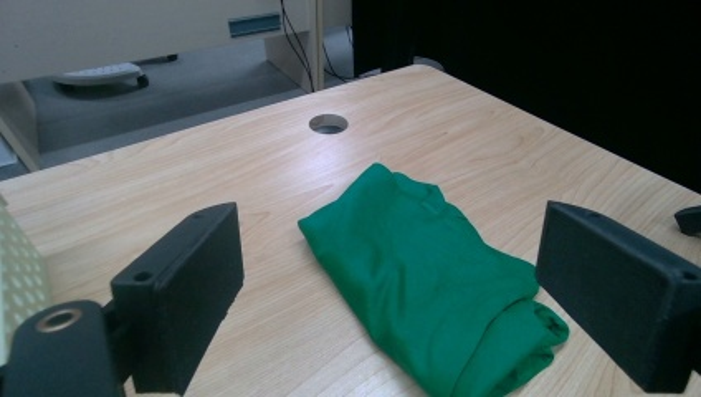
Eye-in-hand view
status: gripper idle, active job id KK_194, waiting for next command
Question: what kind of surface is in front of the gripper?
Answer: it's a light wood-grain desktop.

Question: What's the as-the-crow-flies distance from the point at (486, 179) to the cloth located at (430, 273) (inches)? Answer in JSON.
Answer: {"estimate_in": 6.4}

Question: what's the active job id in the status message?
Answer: KK_194

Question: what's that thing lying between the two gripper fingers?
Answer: it's a folded green cloth.

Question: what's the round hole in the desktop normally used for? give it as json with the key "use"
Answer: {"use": "passing cables through the desk"}

